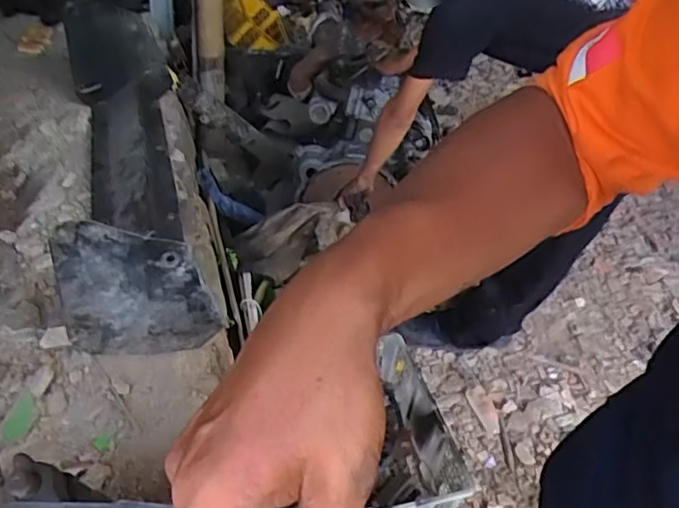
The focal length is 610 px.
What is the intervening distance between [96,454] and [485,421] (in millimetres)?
1160

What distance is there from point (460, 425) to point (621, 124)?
150.8 cm

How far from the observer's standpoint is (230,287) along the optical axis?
149.0 centimetres

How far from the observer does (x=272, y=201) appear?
2.363 meters

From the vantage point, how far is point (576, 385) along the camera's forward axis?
182.6 centimetres

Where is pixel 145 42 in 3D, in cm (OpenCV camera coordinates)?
(-43.2, -47.3, 135.7)

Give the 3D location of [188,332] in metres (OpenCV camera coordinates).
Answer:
(-0.245, 0.128, 0.987)

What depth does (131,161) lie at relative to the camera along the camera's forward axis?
1.178m

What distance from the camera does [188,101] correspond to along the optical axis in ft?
5.400

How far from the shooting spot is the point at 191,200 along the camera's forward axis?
140.8 cm

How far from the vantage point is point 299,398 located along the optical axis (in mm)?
223

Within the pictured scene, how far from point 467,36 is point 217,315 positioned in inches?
29.70

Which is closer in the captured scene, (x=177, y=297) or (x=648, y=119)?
(x=648, y=119)

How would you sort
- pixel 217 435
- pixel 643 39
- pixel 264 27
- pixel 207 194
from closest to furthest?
pixel 217 435 → pixel 643 39 → pixel 207 194 → pixel 264 27

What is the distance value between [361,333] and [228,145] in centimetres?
192.4

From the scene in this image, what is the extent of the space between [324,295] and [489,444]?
155.2 cm

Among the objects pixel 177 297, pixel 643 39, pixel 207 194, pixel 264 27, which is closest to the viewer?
pixel 643 39

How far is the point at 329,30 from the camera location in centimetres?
178.2

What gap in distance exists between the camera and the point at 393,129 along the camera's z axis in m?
1.482

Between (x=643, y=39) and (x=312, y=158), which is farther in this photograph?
(x=312, y=158)

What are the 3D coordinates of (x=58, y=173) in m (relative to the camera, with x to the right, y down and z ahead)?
(-0.577, -0.166, 1.250)

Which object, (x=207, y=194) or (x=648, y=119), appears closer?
(x=648, y=119)

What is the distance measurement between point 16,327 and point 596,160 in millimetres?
936
